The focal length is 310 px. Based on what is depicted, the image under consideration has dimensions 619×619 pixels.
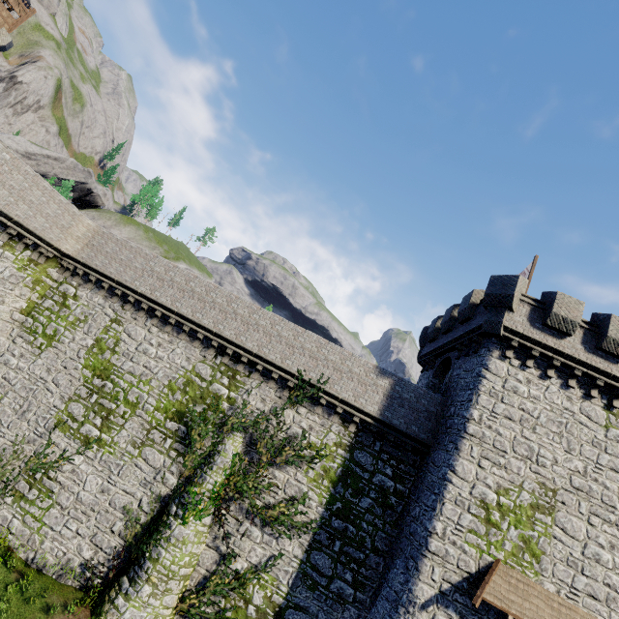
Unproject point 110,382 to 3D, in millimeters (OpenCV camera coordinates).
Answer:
(-11228, 4125, 17484)

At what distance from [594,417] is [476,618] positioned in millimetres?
9828

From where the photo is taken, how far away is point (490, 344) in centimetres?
1531

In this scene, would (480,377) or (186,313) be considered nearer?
(480,377)

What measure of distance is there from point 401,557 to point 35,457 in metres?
18.7

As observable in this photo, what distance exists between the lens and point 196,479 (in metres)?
15.5

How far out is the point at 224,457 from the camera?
15758 mm

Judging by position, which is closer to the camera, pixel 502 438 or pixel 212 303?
pixel 502 438

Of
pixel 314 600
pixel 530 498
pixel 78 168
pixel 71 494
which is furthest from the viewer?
pixel 78 168

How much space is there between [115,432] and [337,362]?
12.5 meters

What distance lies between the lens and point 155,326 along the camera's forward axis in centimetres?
1855

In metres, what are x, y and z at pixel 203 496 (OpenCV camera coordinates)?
(-5.10, 9.01, 14.91)

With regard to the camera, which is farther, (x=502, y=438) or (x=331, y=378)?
(x=331, y=378)

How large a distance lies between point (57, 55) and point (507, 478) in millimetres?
104336

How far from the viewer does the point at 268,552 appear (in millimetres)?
14930

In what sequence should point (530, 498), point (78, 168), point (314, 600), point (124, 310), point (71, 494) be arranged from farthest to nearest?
point (78, 168), point (124, 310), point (71, 494), point (314, 600), point (530, 498)

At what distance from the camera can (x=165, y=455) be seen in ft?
53.5

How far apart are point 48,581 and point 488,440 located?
20.9m

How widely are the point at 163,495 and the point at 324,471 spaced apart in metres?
8.23

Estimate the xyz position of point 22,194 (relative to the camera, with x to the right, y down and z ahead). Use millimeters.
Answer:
(-14883, -5948, 16062)

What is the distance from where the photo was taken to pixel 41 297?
62.7 feet

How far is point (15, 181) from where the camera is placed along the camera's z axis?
1554 centimetres

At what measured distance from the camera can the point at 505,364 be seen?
14.9 m
